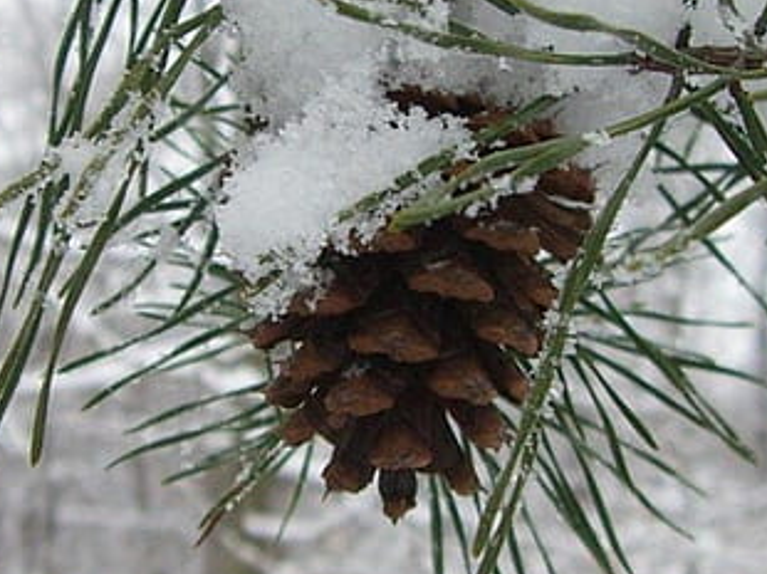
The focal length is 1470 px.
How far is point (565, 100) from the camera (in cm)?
19.2
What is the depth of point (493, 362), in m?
0.190
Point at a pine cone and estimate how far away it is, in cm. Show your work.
Position in the image: (424, 327)
Edge pixels: (325, 476), (552, 134)
Size in the image = sqrt((552 - 325)^2 + (476 - 134)^2) = 410 px
Actual size: about 5.2 cm
Distance = focal length * actual size / size in the image = 1470 * 5.2 / 410 = 18.6 cm
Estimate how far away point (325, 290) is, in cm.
18.6
